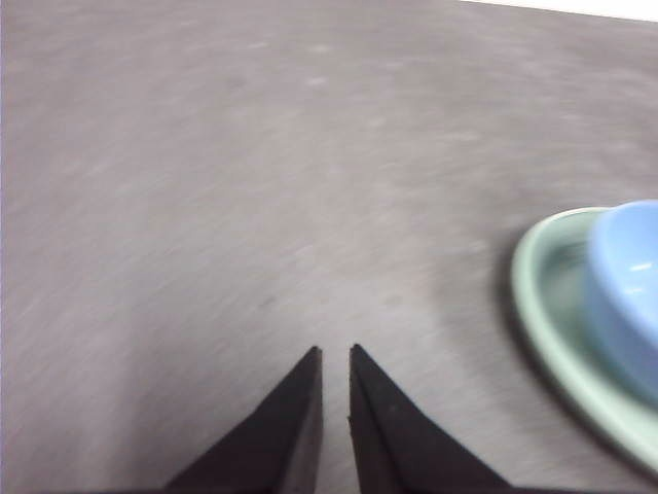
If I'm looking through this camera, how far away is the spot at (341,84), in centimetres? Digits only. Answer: 44.9
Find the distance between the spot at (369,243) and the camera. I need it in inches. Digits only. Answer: 11.9
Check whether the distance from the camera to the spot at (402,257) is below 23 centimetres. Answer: No
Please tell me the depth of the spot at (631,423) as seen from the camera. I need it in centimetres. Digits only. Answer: 23.8
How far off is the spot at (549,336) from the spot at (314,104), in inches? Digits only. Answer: 10.7
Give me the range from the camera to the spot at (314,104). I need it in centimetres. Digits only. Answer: 41.5
